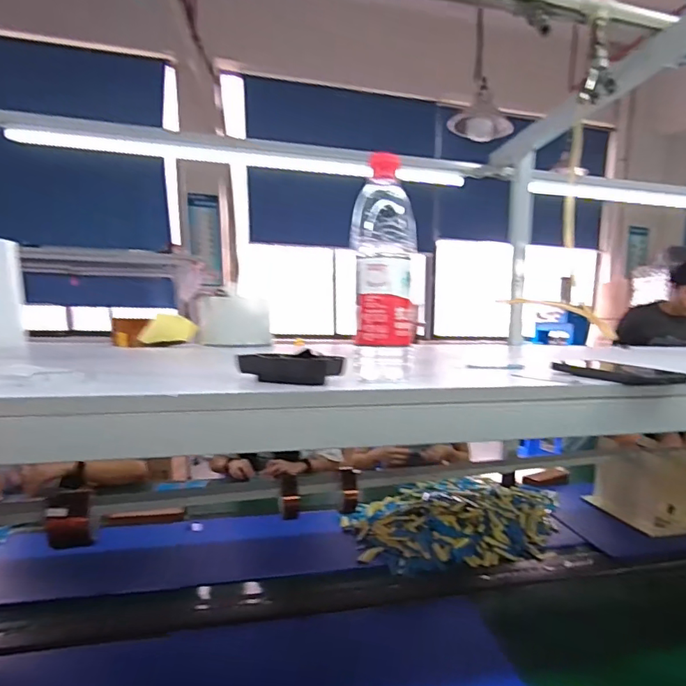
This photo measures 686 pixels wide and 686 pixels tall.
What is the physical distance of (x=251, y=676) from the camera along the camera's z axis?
2.460 feet

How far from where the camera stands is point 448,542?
43.39 inches

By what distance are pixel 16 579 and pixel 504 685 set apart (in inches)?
41.41

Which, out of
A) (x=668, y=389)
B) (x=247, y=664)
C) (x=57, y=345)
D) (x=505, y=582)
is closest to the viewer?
(x=668, y=389)

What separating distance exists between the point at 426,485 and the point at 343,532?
394mm

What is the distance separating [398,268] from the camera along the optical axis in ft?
1.706

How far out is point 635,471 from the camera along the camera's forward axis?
4.043ft

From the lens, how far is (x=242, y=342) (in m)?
1.253

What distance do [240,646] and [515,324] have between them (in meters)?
1.084

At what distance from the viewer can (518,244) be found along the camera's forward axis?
1456 mm

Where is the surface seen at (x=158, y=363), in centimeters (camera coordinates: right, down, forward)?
(-37.9, 5.7, 113.3)

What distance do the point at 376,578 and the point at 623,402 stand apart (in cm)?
67.1

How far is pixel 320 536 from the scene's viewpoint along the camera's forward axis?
1234 millimetres

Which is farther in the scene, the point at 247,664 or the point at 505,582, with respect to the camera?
the point at 505,582

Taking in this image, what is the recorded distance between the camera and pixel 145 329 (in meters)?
1.161

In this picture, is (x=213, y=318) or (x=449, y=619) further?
(x=213, y=318)

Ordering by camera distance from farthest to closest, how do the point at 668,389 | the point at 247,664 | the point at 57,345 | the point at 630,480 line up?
the point at 630,480, the point at 57,345, the point at 247,664, the point at 668,389

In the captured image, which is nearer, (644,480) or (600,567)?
(600,567)

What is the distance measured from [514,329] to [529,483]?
0.522 m

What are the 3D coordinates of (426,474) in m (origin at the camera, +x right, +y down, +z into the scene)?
(0.282, 0.437, 1.578)

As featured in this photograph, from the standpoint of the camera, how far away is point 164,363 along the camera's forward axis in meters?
1.136

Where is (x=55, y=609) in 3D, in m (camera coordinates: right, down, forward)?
(-0.493, 0.469, 0.884)

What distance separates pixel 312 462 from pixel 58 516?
100.1 centimetres
